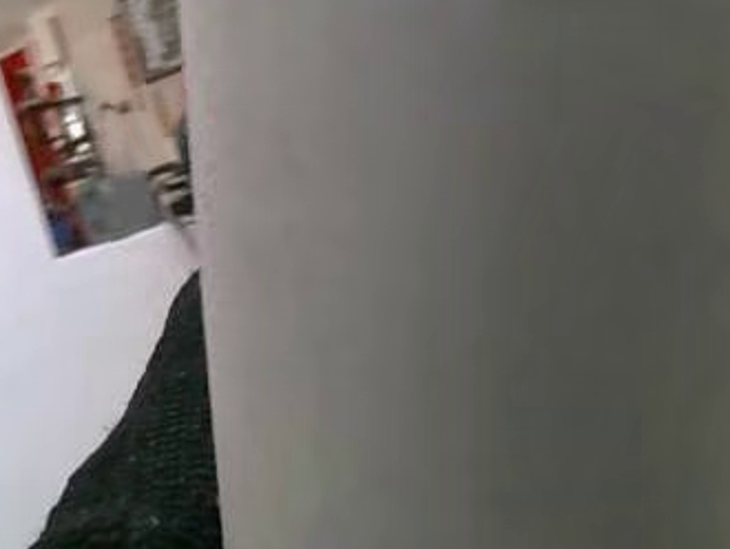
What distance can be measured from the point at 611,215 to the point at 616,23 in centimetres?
1.1

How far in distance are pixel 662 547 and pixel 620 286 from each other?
0.74 inches

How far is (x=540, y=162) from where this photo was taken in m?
0.050

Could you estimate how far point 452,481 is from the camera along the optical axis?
0.057 meters

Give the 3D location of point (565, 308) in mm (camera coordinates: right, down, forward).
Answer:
(12, 2, 52)

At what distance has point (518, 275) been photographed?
0.052 m

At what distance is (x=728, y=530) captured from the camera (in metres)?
0.059

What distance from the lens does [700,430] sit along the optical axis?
5.6 cm

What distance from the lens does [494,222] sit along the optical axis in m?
0.051

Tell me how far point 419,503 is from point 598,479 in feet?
0.037

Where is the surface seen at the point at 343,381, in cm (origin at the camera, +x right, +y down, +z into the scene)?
(-0.1, 0.7, 5.7)

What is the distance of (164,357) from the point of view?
0.276 ft

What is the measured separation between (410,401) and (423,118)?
0.018m

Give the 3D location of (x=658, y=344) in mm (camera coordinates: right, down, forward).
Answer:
(17, 4, 53)

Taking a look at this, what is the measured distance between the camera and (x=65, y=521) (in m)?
0.063

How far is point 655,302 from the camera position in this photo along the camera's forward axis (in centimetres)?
5.2

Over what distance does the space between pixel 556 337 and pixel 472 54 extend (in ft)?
0.057
